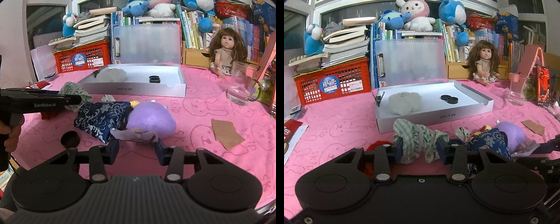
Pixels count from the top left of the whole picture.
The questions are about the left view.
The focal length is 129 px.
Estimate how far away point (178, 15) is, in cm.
48.5
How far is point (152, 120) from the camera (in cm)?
17.0
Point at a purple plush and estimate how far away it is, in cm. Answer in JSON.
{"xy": [149, 118], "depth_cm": 17.1}
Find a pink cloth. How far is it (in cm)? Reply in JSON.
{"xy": [198, 107], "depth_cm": 25.4}
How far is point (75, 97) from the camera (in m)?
0.197
